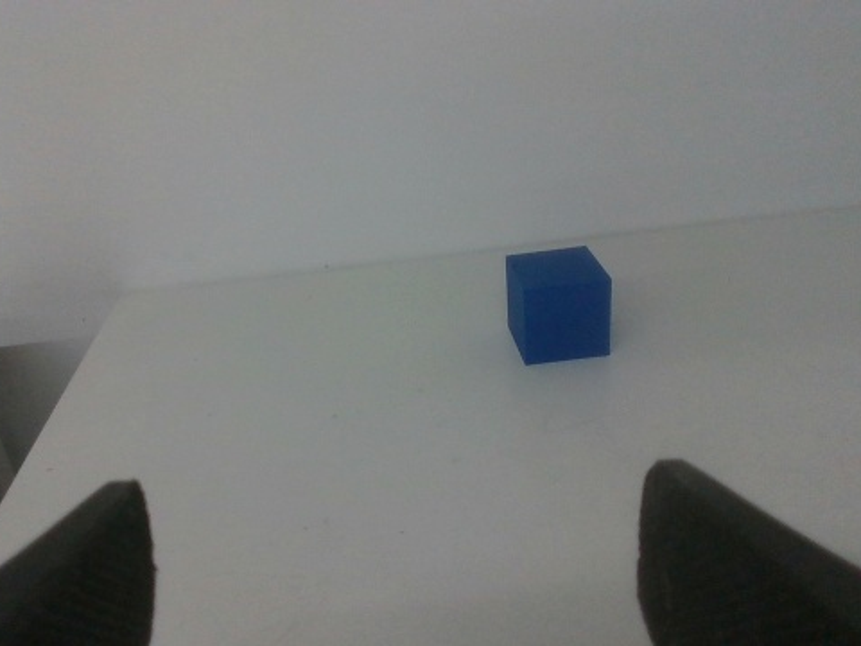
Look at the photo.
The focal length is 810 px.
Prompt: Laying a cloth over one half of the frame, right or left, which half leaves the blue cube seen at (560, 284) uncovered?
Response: left

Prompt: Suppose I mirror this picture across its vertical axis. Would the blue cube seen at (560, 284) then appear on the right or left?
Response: left

